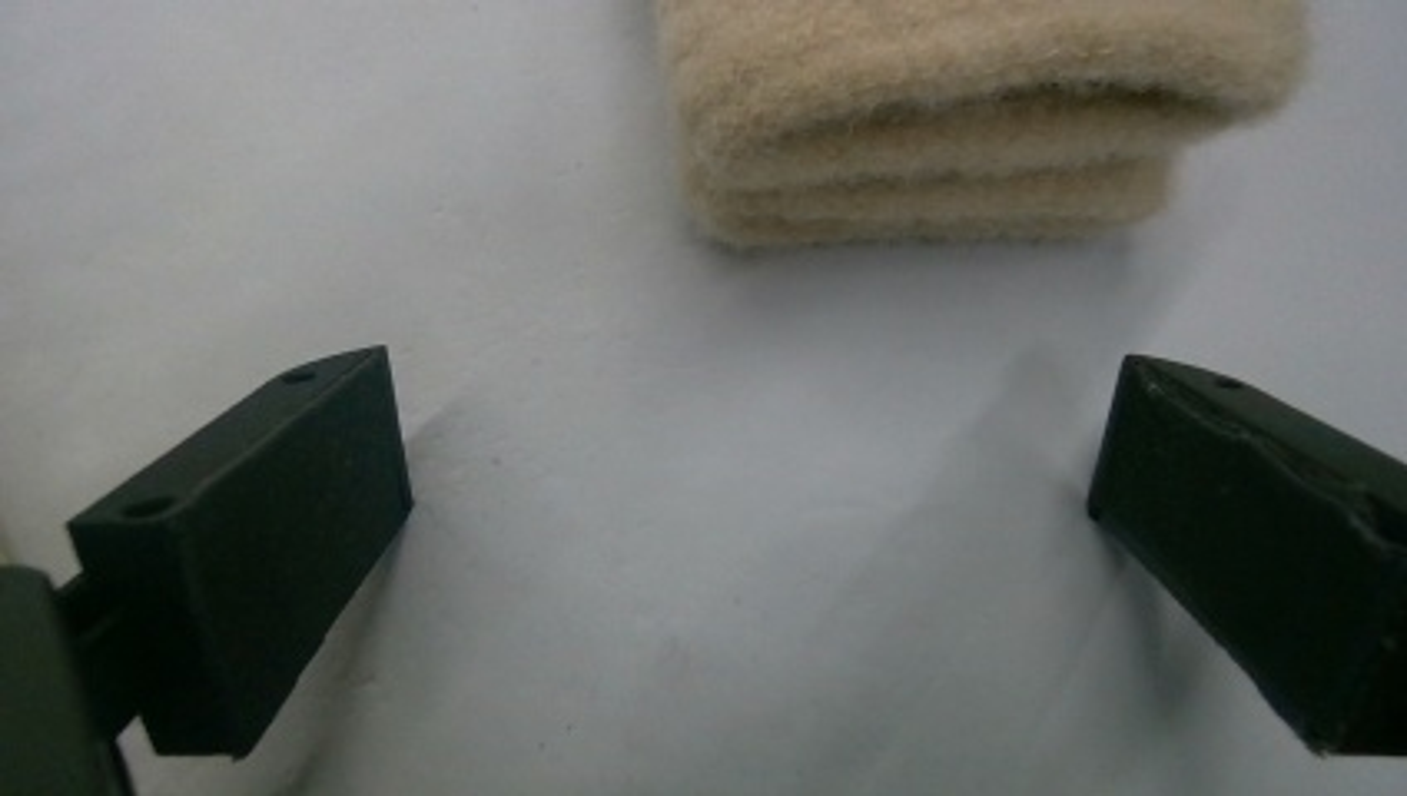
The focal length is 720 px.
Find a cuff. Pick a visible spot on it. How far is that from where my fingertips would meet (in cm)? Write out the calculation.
Where the fingertips would meet: pixel (768, 411), depth: about 11.2 cm
Cuff: pixel (947, 114), depth: about 8.8 cm
Ahead = object depth - fingertip depth = 8.8 - 11.2 = -2.4 cm
Right of the fingertips: about 2.0 cm
Down from the fingertips: about -3.7 cm
Total distance = sqrt(ahead^2 + right^2 + down^2) = sqrt((-2.4)^2 + 2.0^2 + (-3.7)^2) = 4.8 cm
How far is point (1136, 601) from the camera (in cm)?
9.3
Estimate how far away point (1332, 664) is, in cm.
5.8
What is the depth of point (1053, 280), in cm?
11.5
